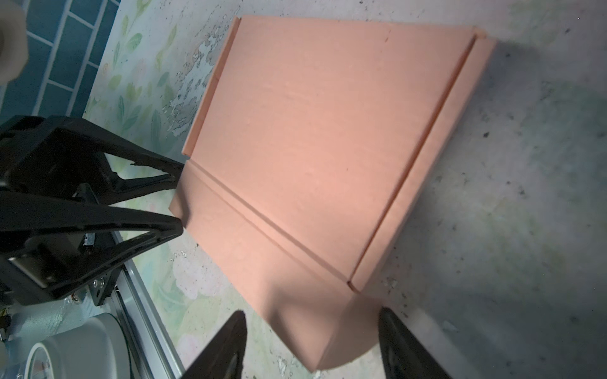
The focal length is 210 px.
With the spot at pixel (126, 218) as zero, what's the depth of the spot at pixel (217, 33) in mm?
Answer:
104 millimeters.
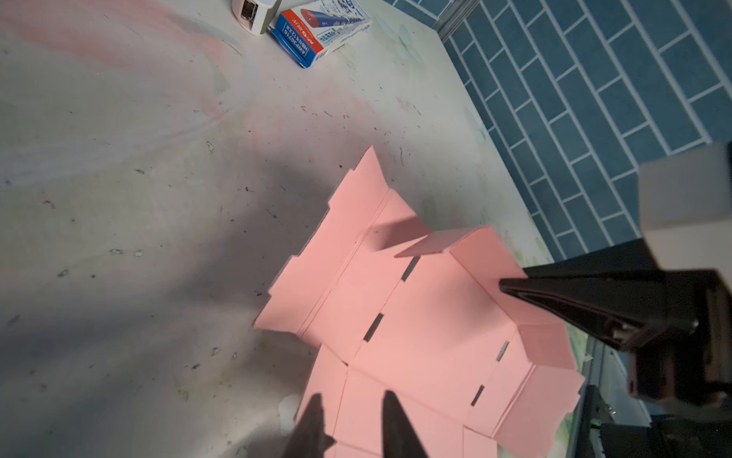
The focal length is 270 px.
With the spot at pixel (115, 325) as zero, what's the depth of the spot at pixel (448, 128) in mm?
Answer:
378 millimeters.
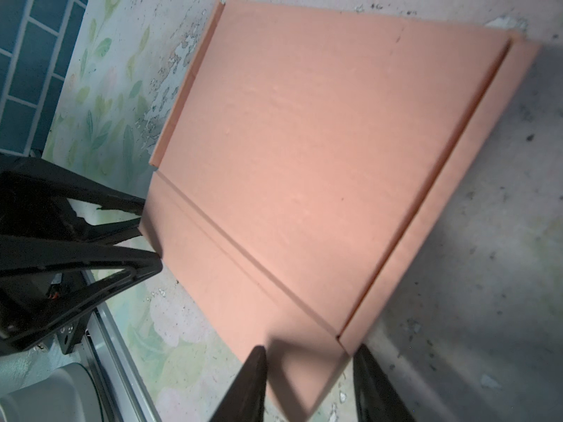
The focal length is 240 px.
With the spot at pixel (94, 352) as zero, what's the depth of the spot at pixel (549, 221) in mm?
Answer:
-200 millimeters.
